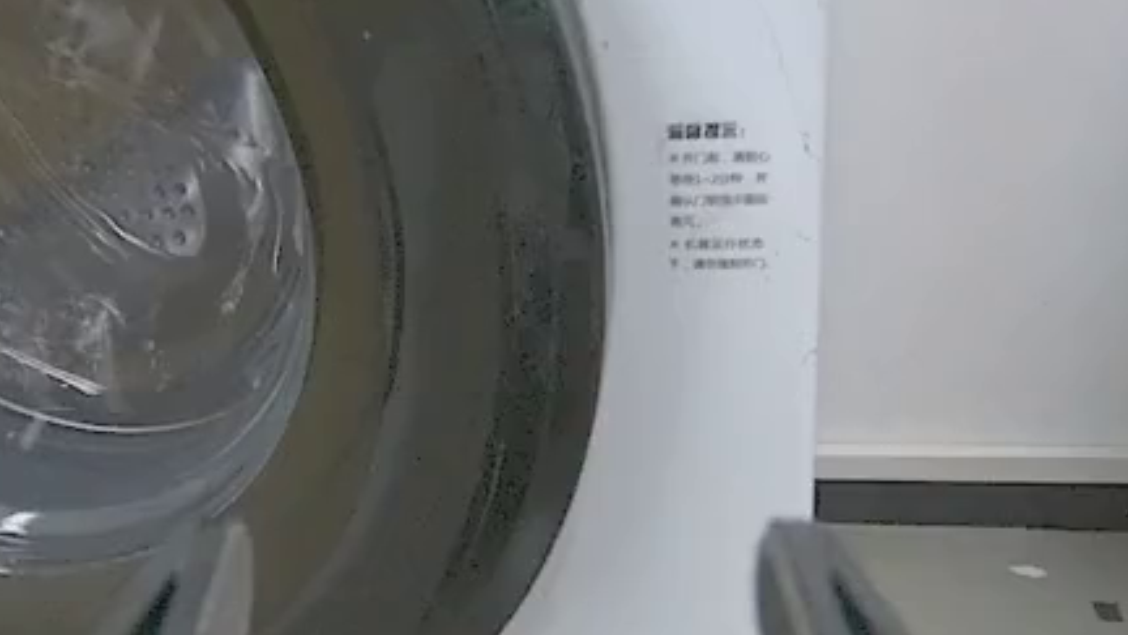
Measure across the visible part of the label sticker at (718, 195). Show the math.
Real span ≈ 4.4 cm
Endpoints: (716, 121), (722, 273)
Span in pixels = √((722 − 716)² + (273 − 121)²) = 152 px
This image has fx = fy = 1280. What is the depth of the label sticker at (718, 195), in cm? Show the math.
Depth = focal length × real span ÷ span in pixels = 1280 × 4.4 ÷ 152 = 37.1 cm
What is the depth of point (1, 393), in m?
0.532
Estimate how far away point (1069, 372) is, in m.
0.906
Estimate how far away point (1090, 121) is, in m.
0.813
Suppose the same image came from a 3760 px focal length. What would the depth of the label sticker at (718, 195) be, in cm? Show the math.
Depth = focal length × real span ÷ span in pixels = 3760 × 4.4 ÷ 152 = 108.8 cm
